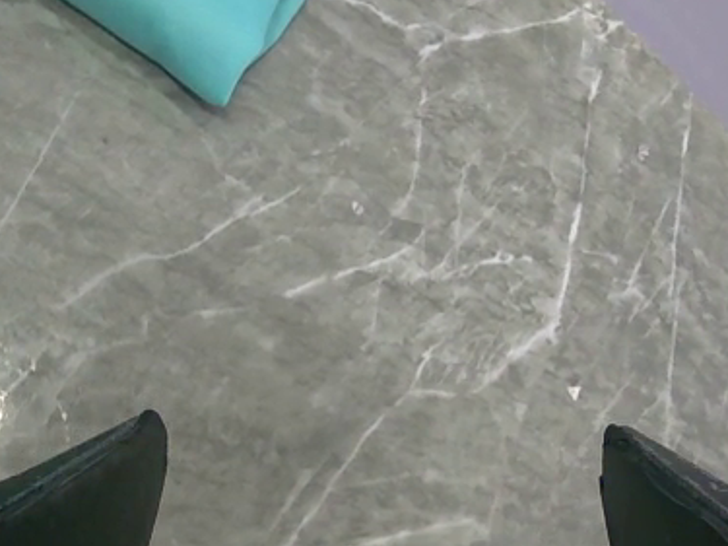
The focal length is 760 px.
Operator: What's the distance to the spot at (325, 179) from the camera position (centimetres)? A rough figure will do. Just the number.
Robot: 40
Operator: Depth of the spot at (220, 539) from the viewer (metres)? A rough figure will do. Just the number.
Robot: 0.33
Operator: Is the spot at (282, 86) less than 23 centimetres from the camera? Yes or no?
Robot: no
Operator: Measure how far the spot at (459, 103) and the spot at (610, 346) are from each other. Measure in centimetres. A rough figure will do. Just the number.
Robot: 18
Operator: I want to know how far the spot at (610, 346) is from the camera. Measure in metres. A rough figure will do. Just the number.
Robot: 0.48
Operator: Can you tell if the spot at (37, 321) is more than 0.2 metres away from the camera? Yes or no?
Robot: yes
